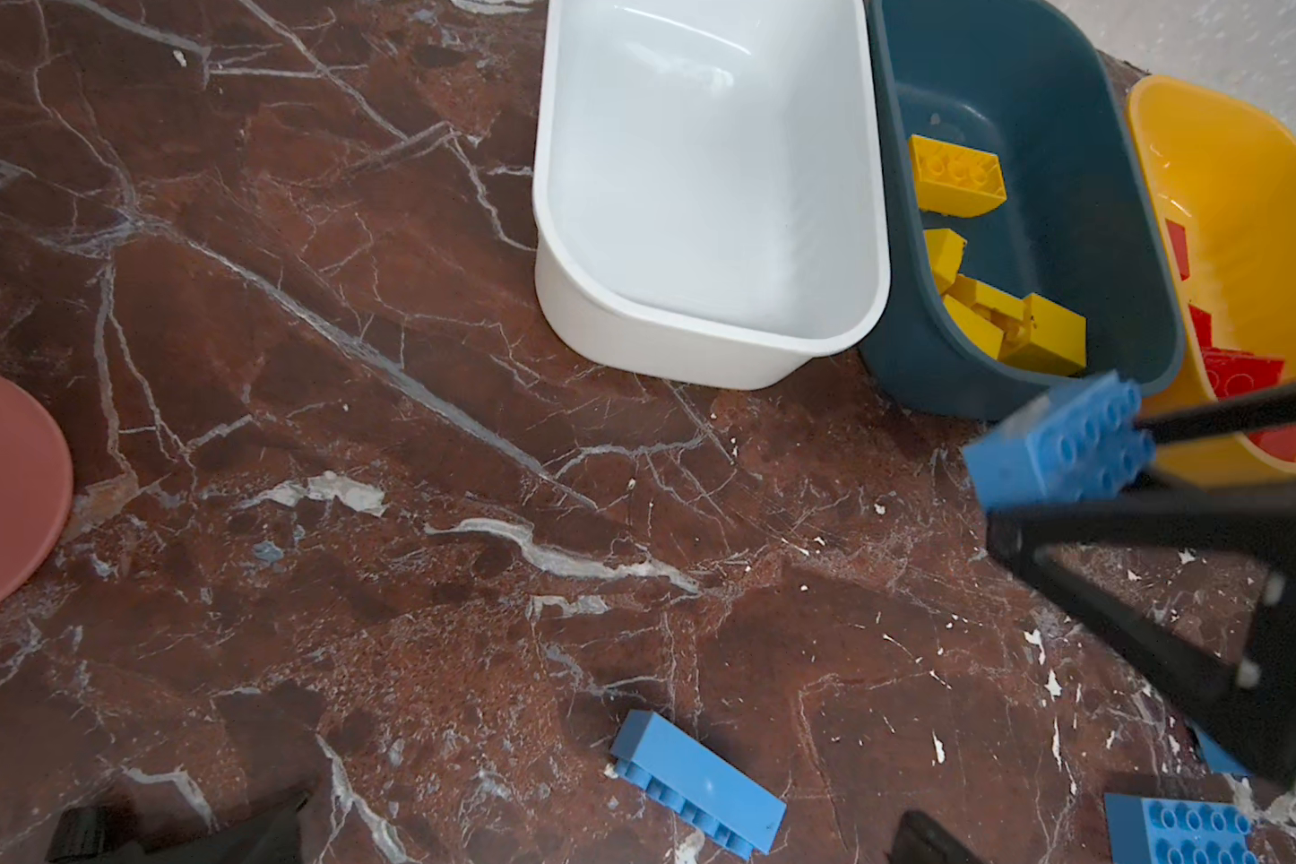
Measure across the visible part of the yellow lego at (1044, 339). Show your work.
Actual size ≈ 4.5 cm
Opposite edges: (1015, 325), (1085, 359)
Apparent size = √((1085 - 1015)² + (359 - 325)²) = 78 px
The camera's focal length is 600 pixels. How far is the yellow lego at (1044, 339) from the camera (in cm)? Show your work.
Distance from the camera = focal length · actual size / apparent size = 600 · 4.5 / 78 = 34.6 cm
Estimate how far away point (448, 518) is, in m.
0.263
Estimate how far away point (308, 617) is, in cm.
23.9
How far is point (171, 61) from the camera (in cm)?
28.4
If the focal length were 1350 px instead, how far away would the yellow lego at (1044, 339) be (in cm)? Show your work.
Distance from the camera = focal length · actual size / apparent size = 1350 · 4.5 / 78 = 77.9 cm
